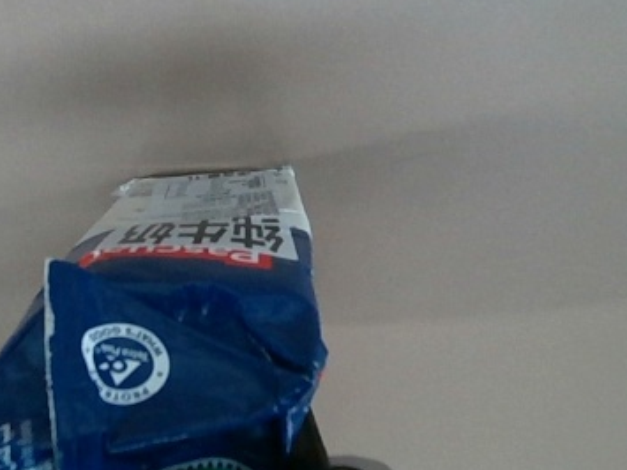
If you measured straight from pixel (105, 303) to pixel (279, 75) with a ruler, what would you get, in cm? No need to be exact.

17 cm.

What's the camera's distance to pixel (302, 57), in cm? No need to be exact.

28 cm.

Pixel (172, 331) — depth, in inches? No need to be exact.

5 in.

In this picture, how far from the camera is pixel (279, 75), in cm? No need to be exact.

28 cm.

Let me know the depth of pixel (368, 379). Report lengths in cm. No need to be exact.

34 cm.

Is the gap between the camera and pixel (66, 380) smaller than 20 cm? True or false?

True.

